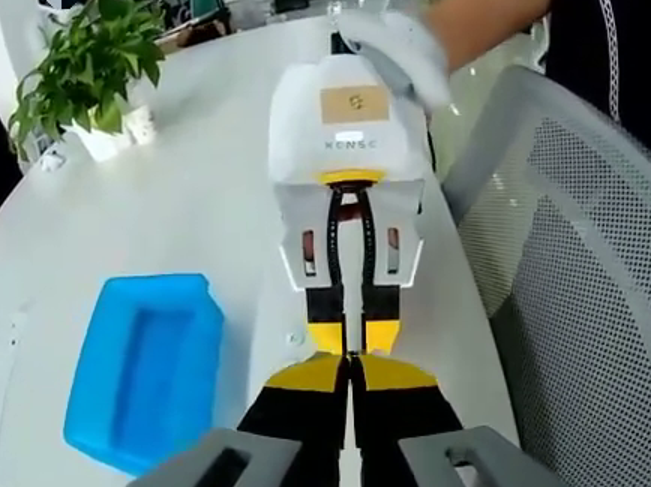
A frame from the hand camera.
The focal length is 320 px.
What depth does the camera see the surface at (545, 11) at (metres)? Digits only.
0.173
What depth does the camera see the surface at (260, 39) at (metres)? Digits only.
1.085
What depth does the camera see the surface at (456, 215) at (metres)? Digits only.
0.334
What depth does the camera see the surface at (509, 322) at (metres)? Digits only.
0.242
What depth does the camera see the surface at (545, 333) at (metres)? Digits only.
0.200
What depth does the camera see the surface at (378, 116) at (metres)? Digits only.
0.162
